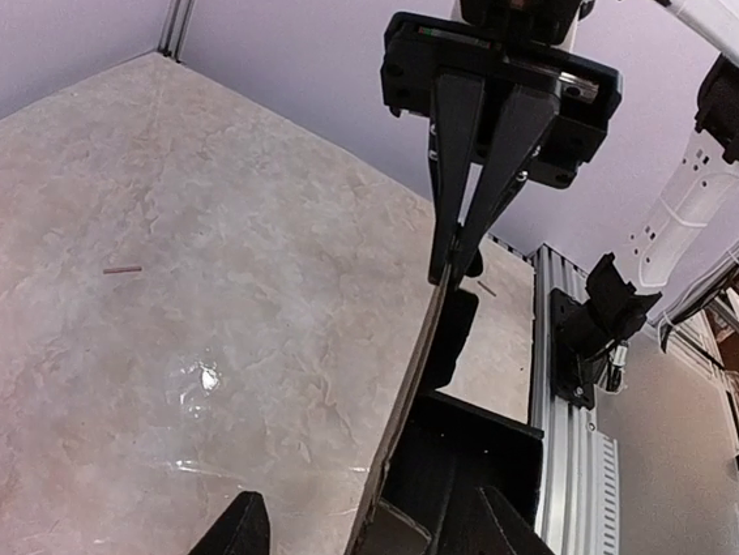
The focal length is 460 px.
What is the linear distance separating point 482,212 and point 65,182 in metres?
0.43

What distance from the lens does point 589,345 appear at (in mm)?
541

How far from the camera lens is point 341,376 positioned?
1.323 ft

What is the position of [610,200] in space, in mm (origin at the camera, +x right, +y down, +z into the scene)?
(390, -125, 673)

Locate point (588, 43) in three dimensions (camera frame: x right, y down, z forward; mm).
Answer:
(306, -326, 538)

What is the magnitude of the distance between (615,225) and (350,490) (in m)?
0.61

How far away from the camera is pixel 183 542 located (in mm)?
254

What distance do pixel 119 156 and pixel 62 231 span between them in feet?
0.44

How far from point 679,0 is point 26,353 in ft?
1.71

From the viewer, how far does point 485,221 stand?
161 mm

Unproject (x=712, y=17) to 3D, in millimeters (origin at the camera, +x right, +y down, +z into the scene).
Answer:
(232, -176, 216)

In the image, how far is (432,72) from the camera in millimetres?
169

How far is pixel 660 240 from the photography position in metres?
0.41

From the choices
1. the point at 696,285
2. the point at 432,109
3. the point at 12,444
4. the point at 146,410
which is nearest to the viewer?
the point at 432,109

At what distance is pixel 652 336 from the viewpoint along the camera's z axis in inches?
28.65

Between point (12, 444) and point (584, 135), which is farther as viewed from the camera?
point (12, 444)

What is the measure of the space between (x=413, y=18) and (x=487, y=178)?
75mm

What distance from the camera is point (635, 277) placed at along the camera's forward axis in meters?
0.45

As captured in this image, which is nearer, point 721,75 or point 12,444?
point 12,444

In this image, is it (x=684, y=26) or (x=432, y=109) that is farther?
(x=684, y=26)

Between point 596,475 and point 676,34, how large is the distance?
59.2 centimetres

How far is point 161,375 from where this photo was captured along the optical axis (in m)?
0.33

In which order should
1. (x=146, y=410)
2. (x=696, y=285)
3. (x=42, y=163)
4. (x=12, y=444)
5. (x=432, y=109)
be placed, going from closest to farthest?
(x=432, y=109)
(x=12, y=444)
(x=146, y=410)
(x=42, y=163)
(x=696, y=285)
